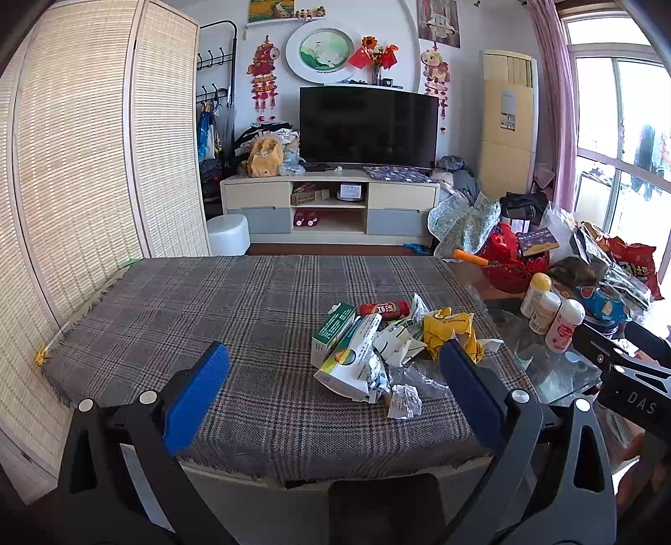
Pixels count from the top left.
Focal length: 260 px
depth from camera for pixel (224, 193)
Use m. Around 1.586m.
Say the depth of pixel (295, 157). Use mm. 1781mm from the camera.
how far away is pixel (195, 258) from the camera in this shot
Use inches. 27.6in, roughly.
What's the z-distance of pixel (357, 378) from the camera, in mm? Estimated at 309mm.
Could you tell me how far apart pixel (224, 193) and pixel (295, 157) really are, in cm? Around 58.8cm.
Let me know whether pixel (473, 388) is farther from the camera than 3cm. Yes.
